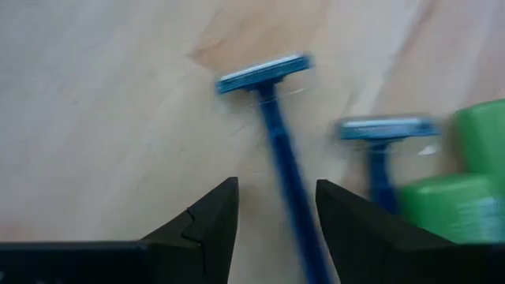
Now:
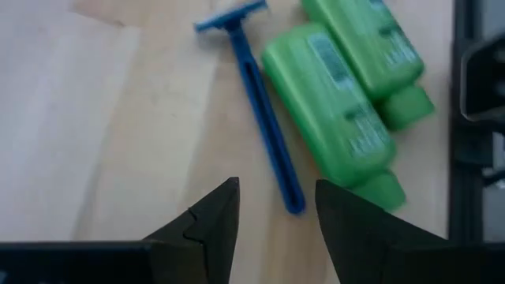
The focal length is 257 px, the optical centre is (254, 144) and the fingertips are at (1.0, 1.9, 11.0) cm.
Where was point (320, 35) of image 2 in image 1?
[487, 200]
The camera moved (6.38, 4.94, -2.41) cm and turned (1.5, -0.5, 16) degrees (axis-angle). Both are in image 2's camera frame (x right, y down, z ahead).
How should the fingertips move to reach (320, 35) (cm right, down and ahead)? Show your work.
Match in image 1: (487, 200)
Lens distortion: small
Without the rotation = (487, 200) rotated by (-1.5, 0.5, -16) degrees = (499, 140)
Parallax in x = 499 - 320 = 179 px
Pixels from centre = 499 - 254 = 245 px
Depth = (focal length * move right - pixels from centre * move ahead) / parallax = (257 * 6.38 - 245 * (-2.41)) / 179 = (1639.66 - (-590.45)) / 179 = 2230.11 / 179 = 12.5 cm
Right of the camera = (x - centre x) * depth / focal length = (320 - 254) * 12.5 / 257 = 3.2 cm
Down from the camera = (y - centre y) * depth / focal length = (35 - 144) * 12.5 / 257 = -5.3 cm
Offset = (right, down, depth) - fingertips = (3.2, -5.3, 12.5) - (1.0, 1.9, 11.0) = (2.2, -7.2, 1.5) cm
Between the fingers? no
